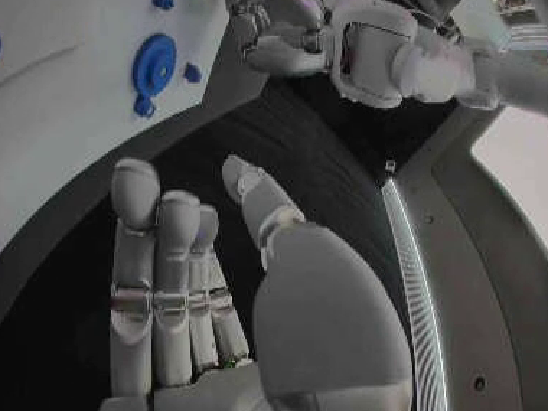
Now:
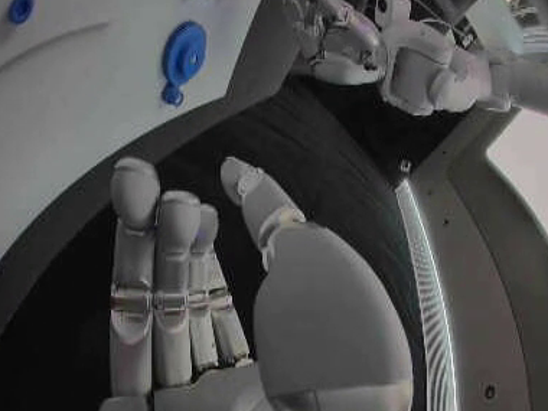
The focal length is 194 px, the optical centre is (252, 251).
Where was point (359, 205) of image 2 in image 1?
[344, 205]
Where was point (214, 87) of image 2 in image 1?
[187, 96]
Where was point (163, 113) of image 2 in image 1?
[136, 125]
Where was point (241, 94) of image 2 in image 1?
[219, 100]
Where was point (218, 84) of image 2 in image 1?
[192, 92]
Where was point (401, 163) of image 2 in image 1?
[387, 163]
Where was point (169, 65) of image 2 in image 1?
[139, 79]
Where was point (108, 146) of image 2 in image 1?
[83, 160]
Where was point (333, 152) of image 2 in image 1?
[318, 153]
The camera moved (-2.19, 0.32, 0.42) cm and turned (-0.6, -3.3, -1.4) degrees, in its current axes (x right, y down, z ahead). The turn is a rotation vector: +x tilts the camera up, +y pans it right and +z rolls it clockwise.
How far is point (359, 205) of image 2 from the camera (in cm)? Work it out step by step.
Match in image 1: (344, 205)
Lens distortion: too large to triangulate
Estimated depth ≈ 147.4 cm
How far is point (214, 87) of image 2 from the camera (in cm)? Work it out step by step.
Match in image 1: (187, 96)
Lens distortion: too large to triangulate
Estimated depth ≈ 27.1 cm
